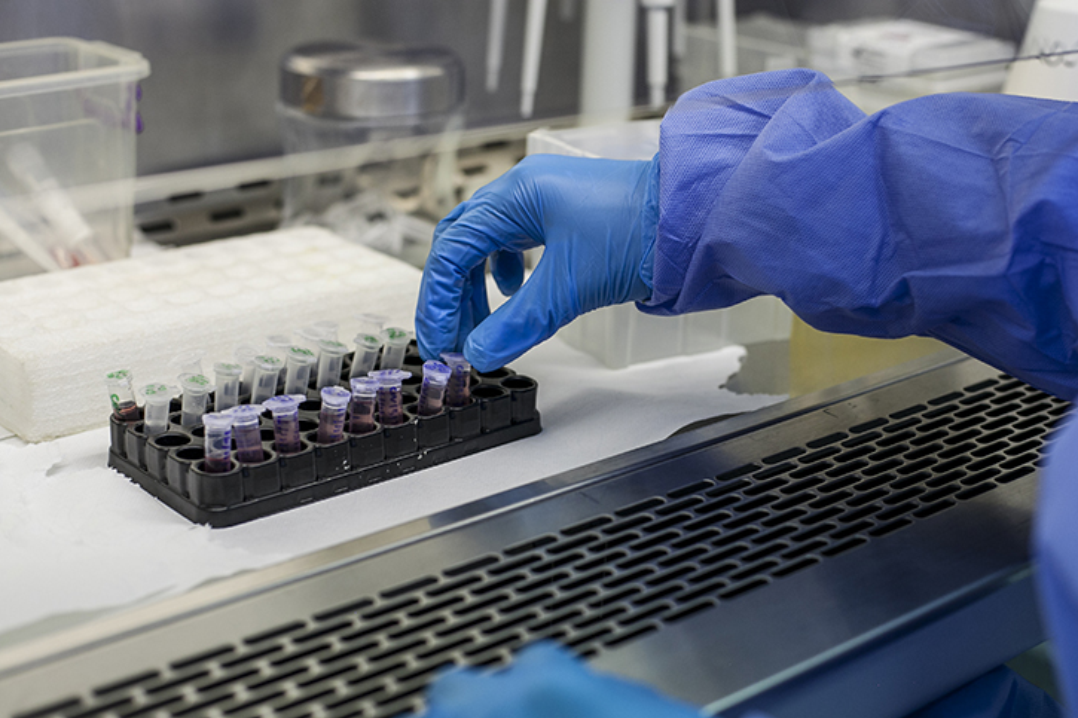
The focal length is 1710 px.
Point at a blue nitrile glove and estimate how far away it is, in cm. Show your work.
Pixel: (568, 268)
Endpoints: (420, 333), (654, 179)
Size in the image = sqrt((654 - 420)^2 + (333 - 179)^2) = 280 px
True size ≈ 14.1 cm
Depth = focal length * true size / size in the image = 1710 * 14.1 / 280 = 86.1 cm
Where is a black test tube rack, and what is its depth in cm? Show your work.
Pixel: (321, 461)
Endpoints: (107, 464), (539, 414)
Size in the image = sqrt((539 - 107)^2 + (464 - 414)^2) = 435 px
True size ≈ 20.2 cm
Depth = focal length * true size / size in the image = 1710 * 20.2 / 435 = 79.4 cm
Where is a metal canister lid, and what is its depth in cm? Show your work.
Pixel: (370, 81)
Endpoints: (281, 78), (461, 83)
Size in the image = sqrt((461 - 281)^2 + (83 - 78)^2) = 180 px
True size ≈ 11.9 cm
Depth = focal length * true size / size in the image = 1710 * 11.9 / 180 = 113.0 cm
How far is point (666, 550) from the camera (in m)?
0.74
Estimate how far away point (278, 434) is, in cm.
78.6
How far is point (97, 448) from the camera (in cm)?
83.5
